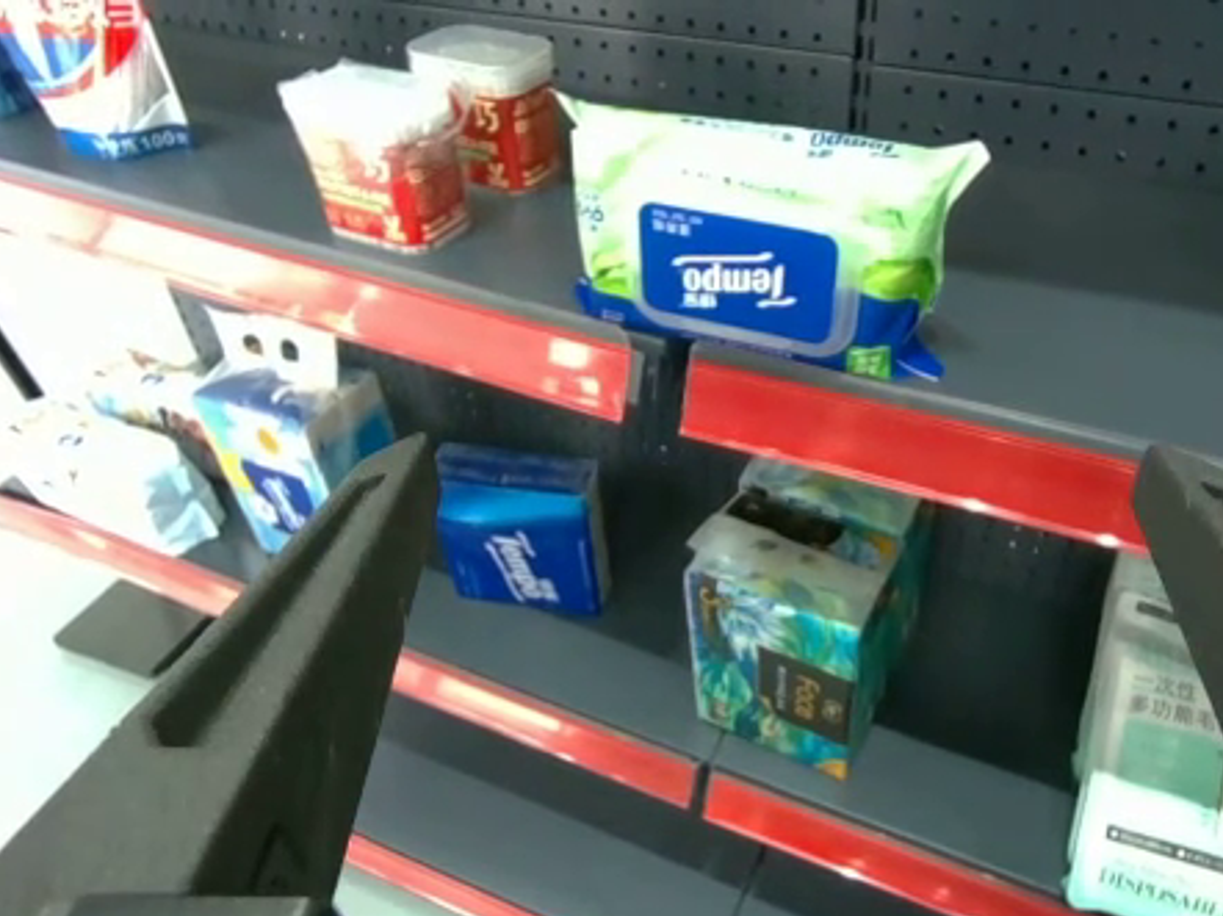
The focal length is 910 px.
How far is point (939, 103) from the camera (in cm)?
60.2
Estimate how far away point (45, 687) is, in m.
1.218
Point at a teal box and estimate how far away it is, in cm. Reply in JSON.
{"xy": [291, 433], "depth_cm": 70.5}
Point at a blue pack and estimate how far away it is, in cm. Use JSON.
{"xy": [518, 513], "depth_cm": 72.3}
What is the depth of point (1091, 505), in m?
0.401
